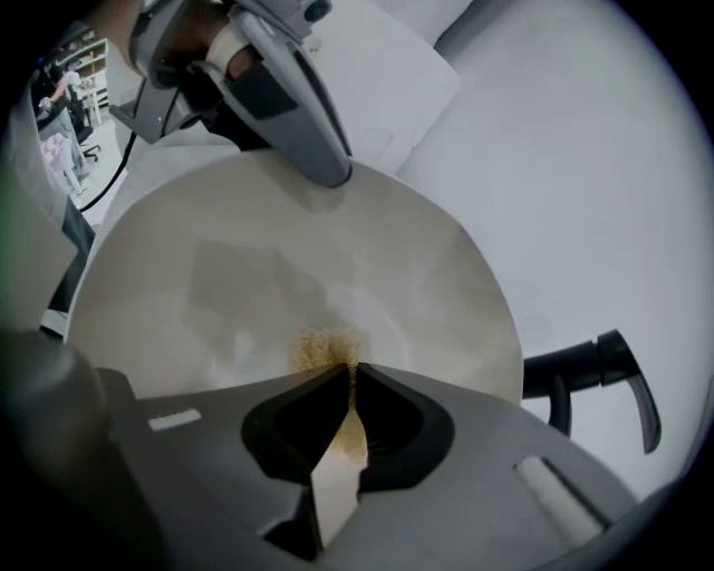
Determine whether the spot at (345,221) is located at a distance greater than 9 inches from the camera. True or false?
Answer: False
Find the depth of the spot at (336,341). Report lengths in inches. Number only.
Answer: 4.6
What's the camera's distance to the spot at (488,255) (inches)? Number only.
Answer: 8.1
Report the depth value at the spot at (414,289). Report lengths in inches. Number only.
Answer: 6.0
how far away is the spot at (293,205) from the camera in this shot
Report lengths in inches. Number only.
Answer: 4.5
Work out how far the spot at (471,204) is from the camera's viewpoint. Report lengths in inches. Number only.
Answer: 8.4
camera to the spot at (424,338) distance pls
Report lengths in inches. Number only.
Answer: 6.1
